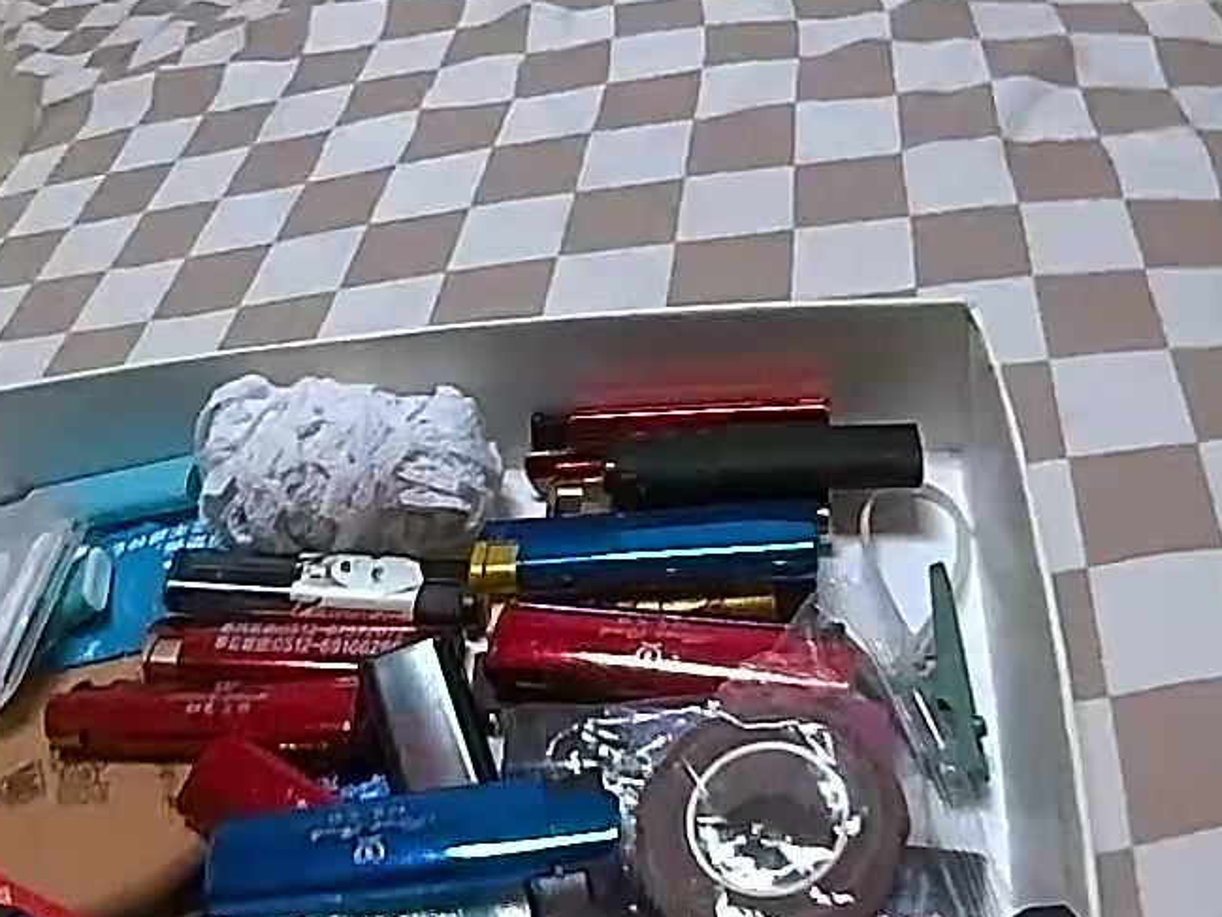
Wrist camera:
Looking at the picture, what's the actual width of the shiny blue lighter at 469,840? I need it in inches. 0.8
